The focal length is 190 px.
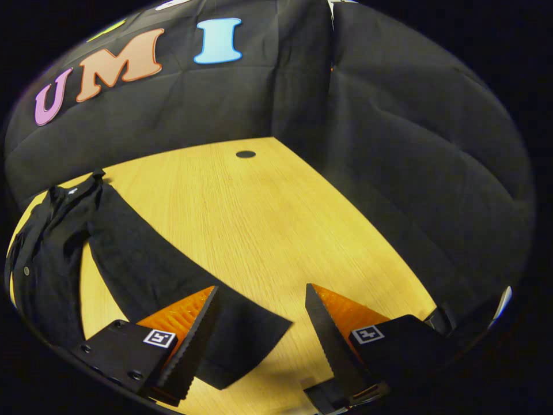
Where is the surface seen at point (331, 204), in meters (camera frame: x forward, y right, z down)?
(0.324, 0.097, -0.008)

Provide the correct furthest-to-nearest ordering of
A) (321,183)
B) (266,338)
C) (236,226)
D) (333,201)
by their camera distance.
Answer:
(321,183) > (333,201) > (236,226) > (266,338)

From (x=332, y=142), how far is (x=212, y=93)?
54.7 cm

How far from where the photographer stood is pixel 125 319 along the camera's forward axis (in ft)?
0.397

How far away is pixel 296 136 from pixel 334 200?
1.704 ft

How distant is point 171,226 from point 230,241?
0.100 metres

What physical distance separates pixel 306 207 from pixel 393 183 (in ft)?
1.681

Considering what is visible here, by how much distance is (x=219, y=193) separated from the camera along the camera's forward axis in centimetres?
32.9

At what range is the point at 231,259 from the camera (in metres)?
0.216

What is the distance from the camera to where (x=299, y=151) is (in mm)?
795

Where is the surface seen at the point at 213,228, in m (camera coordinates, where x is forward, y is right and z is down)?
(0.258, -0.088, 0.033)

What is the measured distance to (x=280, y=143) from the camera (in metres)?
0.576

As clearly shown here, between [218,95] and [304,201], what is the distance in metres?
0.526

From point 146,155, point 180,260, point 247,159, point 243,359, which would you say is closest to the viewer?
point 243,359

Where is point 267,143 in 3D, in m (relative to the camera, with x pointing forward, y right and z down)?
(0.573, -0.024, -0.233)

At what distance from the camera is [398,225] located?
25.28 inches

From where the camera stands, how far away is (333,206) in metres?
0.319

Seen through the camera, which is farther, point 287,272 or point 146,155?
point 146,155

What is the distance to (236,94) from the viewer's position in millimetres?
542

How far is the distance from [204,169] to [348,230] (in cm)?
33.4

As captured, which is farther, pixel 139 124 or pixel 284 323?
pixel 139 124

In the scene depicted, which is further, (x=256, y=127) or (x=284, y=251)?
(x=256, y=127)

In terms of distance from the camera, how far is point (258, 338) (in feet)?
0.448
